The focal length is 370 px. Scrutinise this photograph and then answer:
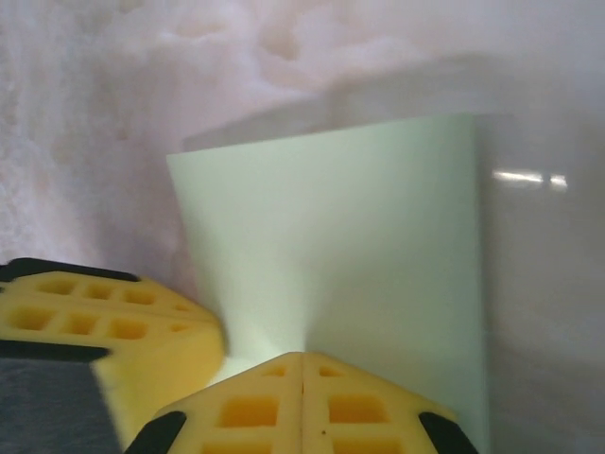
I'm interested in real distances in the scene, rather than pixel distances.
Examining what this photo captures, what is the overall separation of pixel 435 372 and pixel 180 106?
0.104 meters

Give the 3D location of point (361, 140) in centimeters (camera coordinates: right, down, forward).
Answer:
(1.3, -1.9, 7.9)

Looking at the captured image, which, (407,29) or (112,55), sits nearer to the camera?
(407,29)

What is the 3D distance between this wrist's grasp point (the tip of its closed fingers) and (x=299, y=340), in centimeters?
0.8

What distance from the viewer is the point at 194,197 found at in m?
0.120

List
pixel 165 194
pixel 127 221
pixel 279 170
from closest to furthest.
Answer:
pixel 279 170, pixel 165 194, pixel 127 221

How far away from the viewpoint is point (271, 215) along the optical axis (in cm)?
9.9

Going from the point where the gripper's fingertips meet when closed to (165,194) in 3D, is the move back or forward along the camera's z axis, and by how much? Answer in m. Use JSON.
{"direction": "forward", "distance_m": 0.036}

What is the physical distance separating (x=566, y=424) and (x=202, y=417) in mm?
62

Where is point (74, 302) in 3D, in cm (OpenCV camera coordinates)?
(-6.6, 2.1, 10.7)

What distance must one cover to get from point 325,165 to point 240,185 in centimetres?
3.0

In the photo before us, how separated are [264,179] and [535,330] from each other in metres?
0.069

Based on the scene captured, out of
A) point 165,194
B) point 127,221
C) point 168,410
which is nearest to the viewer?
point 168,410

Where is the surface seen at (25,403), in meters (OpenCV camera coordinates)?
(-0.061, 0.038, 0.081)

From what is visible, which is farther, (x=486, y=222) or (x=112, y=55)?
(x=112, y=55)

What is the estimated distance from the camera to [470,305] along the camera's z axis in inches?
2.75

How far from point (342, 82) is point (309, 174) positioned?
2.2 cm

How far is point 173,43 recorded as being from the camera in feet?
0.376

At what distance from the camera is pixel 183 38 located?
0.364 feet

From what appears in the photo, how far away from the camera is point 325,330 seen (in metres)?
0.092

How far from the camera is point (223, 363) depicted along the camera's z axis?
123 millimetres

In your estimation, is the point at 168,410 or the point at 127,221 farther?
the point at 127,221

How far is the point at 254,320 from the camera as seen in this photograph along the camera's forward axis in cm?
11.0

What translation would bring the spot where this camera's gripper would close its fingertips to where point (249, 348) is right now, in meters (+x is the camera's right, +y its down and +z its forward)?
(-0.017, 0.001, 0.020)

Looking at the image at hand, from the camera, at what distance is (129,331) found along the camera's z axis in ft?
0.348

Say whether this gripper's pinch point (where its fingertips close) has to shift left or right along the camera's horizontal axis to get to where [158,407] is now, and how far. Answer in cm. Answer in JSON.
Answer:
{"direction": "left", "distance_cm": 3.9}

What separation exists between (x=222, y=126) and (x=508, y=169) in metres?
0.075
